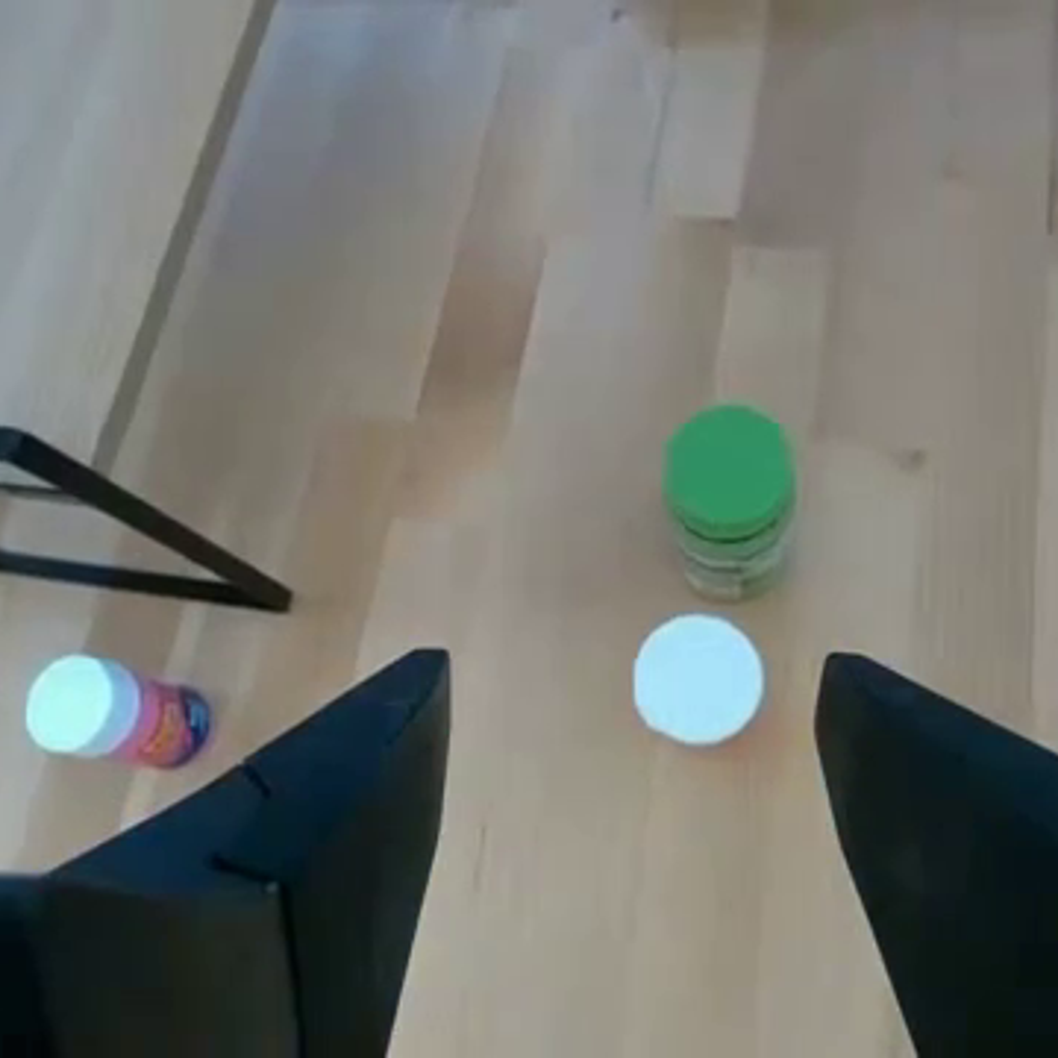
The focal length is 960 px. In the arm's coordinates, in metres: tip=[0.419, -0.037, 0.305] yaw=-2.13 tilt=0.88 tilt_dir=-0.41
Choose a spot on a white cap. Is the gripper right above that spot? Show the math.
White cap: at (697, 677)
Spot straight below the gripper: (721, 972)
Error right in the picture ≈ 0.001 m
Error up in the picture ≈ 0.090 m
Picture right, in the arm's axes = (cos(yaw), sin(yaw)) = (cos(-2.13), sin(-2.13)) = (-0.531, -0.848)
Picture up, in the arm's axes = (-sin(yaw), cos(yaw)) = (0.848, -0.531)
Move = error right × picture right + error up × picture up = 0.001 × (-0.531, -0.848) + 0.090 × (0.848, -0.531) = (0.076, -0.049) m
New position = tip + move = (0.419, -0.037) + (0.076, -0.049) = (0.495, -0.086) m
Length of the move = √(0.076² + (-0.049)²) = 0.090 m
Lined up (within 0.02 m)? 0.090 ≥ 0.02, so no
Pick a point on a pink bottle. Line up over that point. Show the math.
Pink bottle: at (110, 706)
Spot straight below the gripper: (721, 972)
Error right in the picture ≈ -0.222 m
Error up in the picture ≈ 0.087 m
Picture right, in the arm's axes = (cos(yaw), sin(yaw)) = (cos(-2.13), sin(-2.13)) = (-0.531, -0.848)
Picture up, in the arm's axes = (-sin(yaw), cos(yaw)) = (0.848, -0.531)
Move = error right × picture right + error up × picture up = -0.222 × (-0.531, -0.848) + 0.087 × (0.848, -0.531) = (0.192, 0.142) m
New position = tip + move = (0.419, -0.037) + (0.192, 0.142) = (0.611, 0.105) m
Length of the move = √(0.192² + 0.142²) = 0.239 m
Already lined up (within 0.02 m)? 0.239 ≥ 0.02, so no
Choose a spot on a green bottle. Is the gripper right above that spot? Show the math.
Green bottle: at (727, 501)
Spot straight below the gripper: (721, 972)
Error right in the picture ≈ 0.017 m
Error up in the picture ≈ 0.137 m
Picture right, in the arm's axes = (cos(yaw), sin(yaw)) = (cos(-2.13), sin(-2.13)) = (-0.531, -0.848)
Picture up, in the arm's axes = (-sin(yaw), cos(yaw)) = (0.848, -0.531)
Move = error right × picture right + error up × picture up = 0.017 × (-0.531, -0.848) + 0.137 × (0.848, -0.531) = (0.107, -0.087) m
New position = tip + move = (0.419, -0.037) + (0.107, -0.087) = (0.526, -0.124) m
Length of the move = √(0.107² + (-0.087)²) = 0.138 m
Lined up (within 0.02 m)? 0.138 ≥ 0.02, so no
